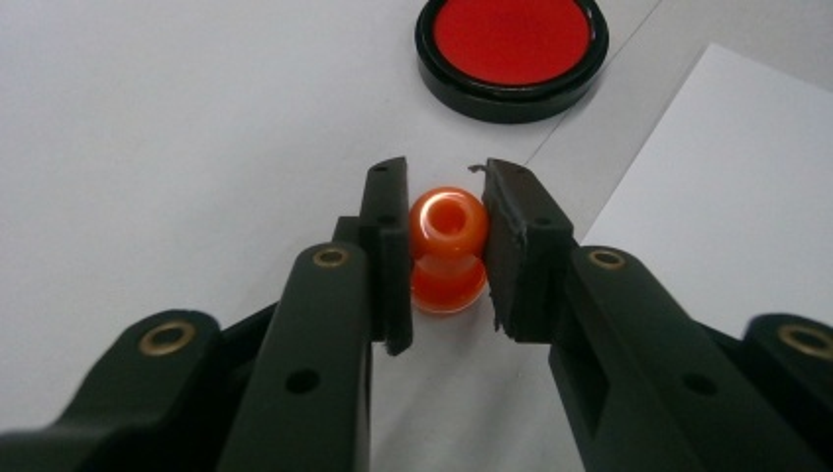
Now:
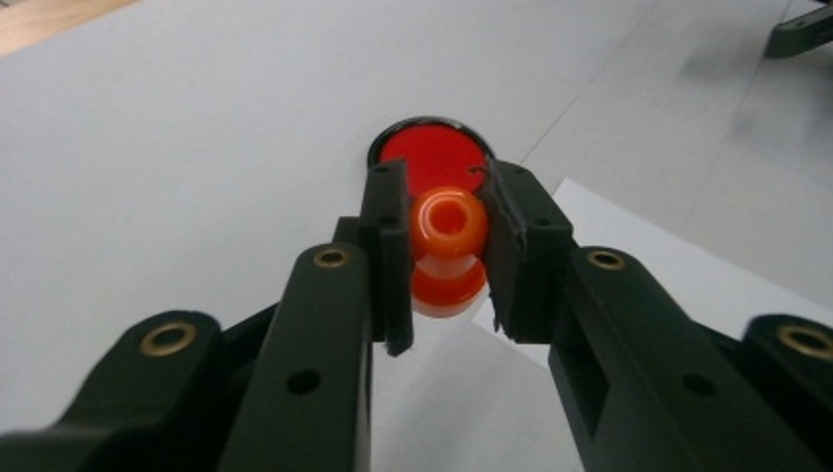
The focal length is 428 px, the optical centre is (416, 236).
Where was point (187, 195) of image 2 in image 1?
[184, 98]
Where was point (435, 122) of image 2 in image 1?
out of view
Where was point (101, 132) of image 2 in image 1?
[79, 25]
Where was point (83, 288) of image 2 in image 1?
[64, 221]
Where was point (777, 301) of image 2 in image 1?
out of view
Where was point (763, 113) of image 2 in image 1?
out of view
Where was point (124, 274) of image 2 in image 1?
[111, 202]
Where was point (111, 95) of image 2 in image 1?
out of view
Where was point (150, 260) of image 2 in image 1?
[141, 184]
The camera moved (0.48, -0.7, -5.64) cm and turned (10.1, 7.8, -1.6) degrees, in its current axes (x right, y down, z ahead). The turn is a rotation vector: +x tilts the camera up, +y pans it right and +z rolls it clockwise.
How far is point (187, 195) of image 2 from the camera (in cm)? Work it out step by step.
Same point in image 1: (184, 98)
Lens distortion: small
Without the rotation = (184, 98) rotated by (-10.1, -7.8, 1.6) degrees = (118, 162)
Shift in x = 118 - 187 = -69 px
Pixels from centre = 118 - 416 = -298 px
Depth = (focal length * move right - pixels from centre * move ahead) / shift = (428 * 0.48 - (-298) * (-5.64)) / (-69) = (205.44 - 1680.72) / (-69) = -1475.28 / (-69) = 21.4 cm
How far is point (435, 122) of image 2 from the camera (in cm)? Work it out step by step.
Same point in image 1: out of view, so can't triangulate
Estimated depth ≈ 23.9 cm
